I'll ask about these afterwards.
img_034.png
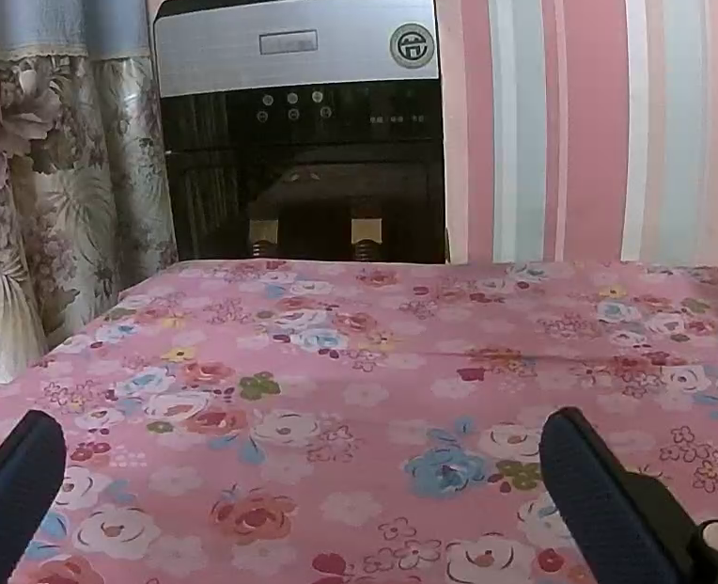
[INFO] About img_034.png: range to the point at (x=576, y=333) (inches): 15.9
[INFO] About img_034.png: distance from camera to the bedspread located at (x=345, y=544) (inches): 9.0
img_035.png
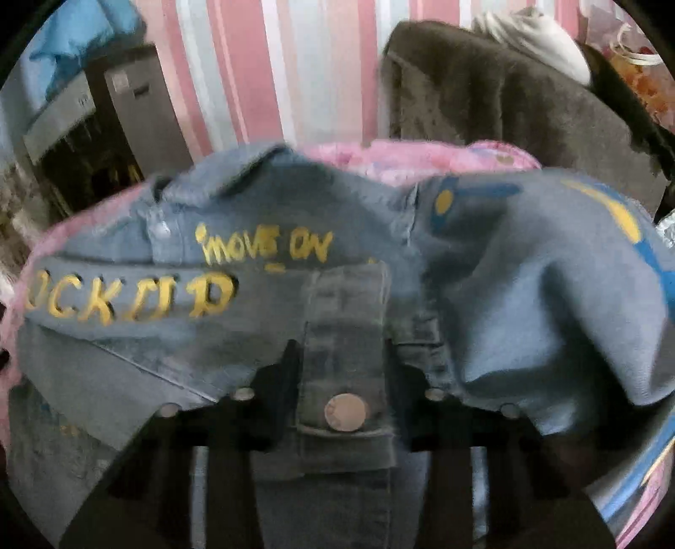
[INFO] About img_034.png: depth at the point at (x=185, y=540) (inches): 9.0
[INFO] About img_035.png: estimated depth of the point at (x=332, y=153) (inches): 11.1
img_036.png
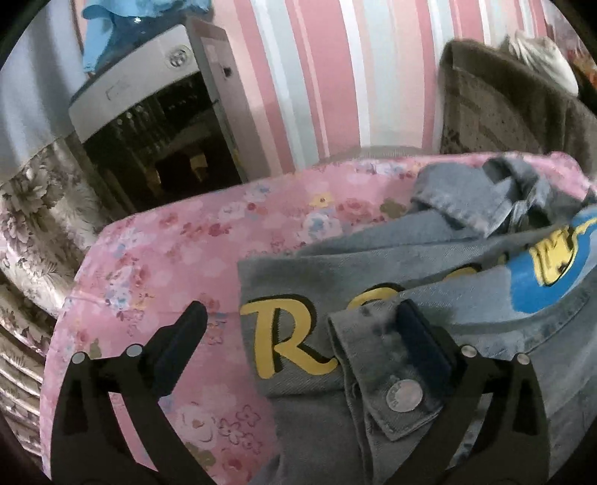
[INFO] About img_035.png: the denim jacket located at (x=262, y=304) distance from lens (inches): 5.7
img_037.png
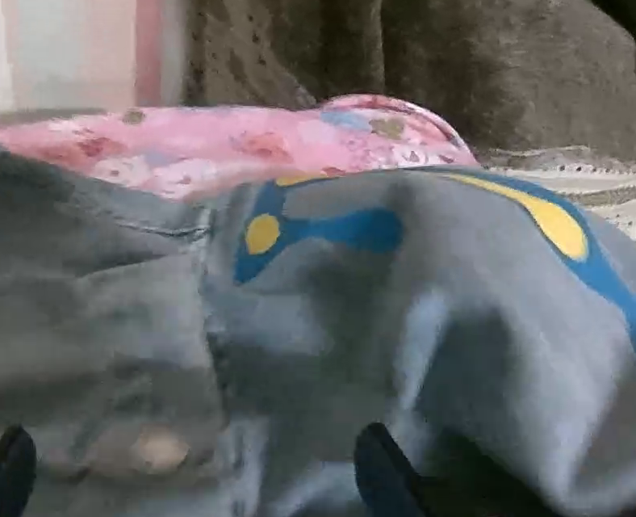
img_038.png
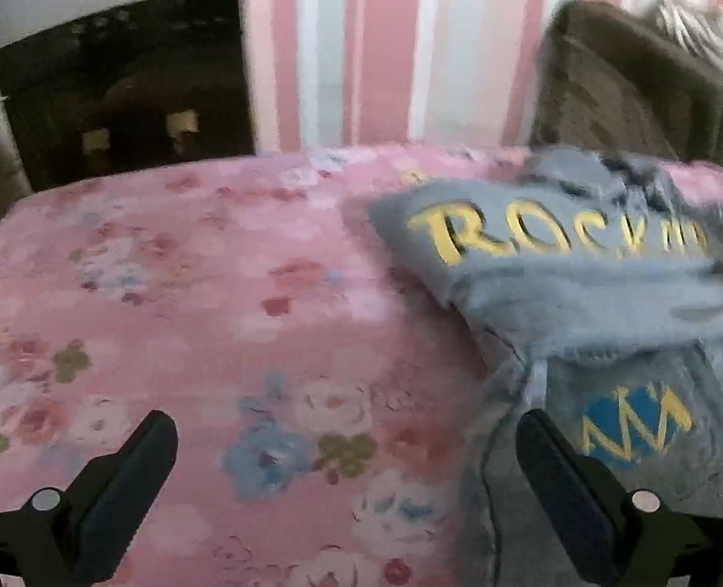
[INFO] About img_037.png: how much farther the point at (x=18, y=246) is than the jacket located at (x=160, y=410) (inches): 1.4
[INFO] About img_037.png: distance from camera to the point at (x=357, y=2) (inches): 13.8
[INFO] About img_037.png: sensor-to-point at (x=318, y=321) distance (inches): 6.3
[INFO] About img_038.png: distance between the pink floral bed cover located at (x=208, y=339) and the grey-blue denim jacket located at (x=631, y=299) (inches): 9.8
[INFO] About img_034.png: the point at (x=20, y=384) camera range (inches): 13.9
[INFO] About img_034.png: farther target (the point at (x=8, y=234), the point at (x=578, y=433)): point at (x=8, y=234)
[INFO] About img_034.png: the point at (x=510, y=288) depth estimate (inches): 19.1
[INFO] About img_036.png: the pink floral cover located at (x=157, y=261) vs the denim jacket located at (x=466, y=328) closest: denim jacket
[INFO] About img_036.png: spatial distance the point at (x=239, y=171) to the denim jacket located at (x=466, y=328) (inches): 18.6
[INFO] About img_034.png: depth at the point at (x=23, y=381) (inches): 14.2
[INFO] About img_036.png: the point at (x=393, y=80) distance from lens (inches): 21.6
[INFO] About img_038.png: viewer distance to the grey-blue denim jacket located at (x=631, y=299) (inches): 8.3
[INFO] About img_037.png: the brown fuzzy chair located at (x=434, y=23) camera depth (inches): 13.9
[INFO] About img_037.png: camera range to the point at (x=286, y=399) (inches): 5.9
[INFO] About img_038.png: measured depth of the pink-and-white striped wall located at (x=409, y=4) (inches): 26.5
